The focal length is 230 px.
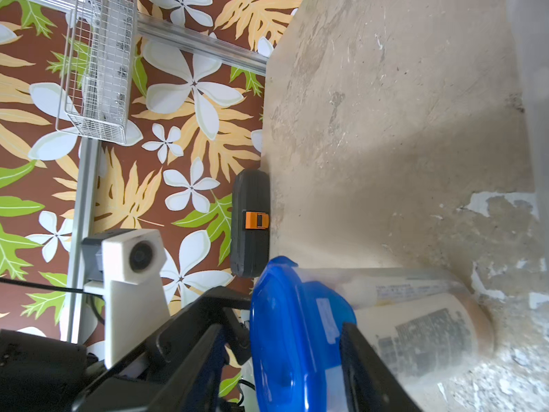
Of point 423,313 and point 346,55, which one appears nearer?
point 423,313

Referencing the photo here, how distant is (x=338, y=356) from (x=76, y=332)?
663 millimetres

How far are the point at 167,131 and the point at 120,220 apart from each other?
0.802 feet

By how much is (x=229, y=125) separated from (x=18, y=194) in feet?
1.63

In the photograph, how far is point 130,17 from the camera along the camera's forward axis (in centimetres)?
44.9

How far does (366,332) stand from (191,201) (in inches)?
23.71

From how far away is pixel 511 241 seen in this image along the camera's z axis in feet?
0.48

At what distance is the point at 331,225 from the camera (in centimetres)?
33.0

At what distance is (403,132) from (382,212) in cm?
7.8

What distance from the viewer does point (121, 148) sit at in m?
0.59

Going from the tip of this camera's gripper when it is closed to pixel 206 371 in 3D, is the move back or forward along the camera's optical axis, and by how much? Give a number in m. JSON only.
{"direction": "back", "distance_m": 0.020}

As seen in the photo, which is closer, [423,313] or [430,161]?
[423,313]

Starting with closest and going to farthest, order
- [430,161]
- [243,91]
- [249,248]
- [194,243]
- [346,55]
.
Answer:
1. [430,161]
2. [346,55]
3. [249,248]
4. [194,243]
5. [243,91]

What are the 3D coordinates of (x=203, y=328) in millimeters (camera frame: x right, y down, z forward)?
(-60, 97, 198)

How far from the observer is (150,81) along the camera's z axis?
24.17 inches

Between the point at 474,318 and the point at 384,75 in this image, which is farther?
the point at 384,75

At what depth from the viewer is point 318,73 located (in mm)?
387

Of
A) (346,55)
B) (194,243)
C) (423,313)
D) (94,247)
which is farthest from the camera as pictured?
(194,243)

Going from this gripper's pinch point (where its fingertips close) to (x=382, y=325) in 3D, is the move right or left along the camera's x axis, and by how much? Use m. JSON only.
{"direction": "right", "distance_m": 0.055}

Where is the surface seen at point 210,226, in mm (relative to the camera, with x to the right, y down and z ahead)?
(-183, 54, 666)

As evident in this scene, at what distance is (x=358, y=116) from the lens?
290 mm

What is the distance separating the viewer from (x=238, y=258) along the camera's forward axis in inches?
21.84

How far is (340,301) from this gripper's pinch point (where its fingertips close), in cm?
3.9

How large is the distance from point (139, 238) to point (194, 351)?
0.12m

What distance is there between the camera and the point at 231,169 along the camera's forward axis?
68.9 cm

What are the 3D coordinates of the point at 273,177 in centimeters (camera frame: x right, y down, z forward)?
(-0.2, -6.3, 55.3)

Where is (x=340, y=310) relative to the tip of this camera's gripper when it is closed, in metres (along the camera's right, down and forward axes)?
(0.030, -0.002, 0.018)
